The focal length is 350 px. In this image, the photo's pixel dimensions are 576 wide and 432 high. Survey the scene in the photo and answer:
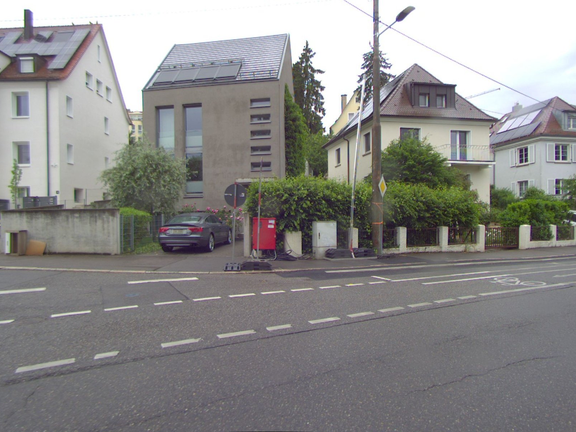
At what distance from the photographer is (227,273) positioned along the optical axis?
8.74 m

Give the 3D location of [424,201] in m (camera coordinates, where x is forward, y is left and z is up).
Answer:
(14.74, -5.55, 0.58)

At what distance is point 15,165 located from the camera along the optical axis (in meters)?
19.5

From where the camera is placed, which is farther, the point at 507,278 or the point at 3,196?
the point at 3,196

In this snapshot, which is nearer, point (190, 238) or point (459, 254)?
point (190, 238)

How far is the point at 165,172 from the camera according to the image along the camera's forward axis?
49.3 feet

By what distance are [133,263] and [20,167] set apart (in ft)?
58.8

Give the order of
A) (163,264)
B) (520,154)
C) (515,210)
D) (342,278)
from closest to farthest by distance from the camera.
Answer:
(342,278)
(163,264)
(515,210)
(520,154)

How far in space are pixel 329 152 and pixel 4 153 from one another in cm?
2471

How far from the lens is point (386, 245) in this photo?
1379 centimetres

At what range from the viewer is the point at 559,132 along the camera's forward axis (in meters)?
32.7

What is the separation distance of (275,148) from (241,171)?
214cm

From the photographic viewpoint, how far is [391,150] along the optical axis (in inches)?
819

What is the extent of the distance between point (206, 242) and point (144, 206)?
15.6 ft

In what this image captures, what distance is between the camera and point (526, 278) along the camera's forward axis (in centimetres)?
893

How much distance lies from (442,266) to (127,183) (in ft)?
41.1

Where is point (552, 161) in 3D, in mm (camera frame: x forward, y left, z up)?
(32980, -23650, 4682)

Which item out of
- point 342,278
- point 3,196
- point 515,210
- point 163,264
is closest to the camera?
point 342,278

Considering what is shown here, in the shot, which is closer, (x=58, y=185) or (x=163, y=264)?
(x=163, y=264)

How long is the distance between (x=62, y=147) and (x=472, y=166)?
92.1 ft

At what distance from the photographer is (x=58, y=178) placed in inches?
858

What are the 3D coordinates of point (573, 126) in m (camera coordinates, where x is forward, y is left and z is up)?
(34.13, -26.35, 7.96)

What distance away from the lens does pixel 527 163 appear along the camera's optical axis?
33.4 metres
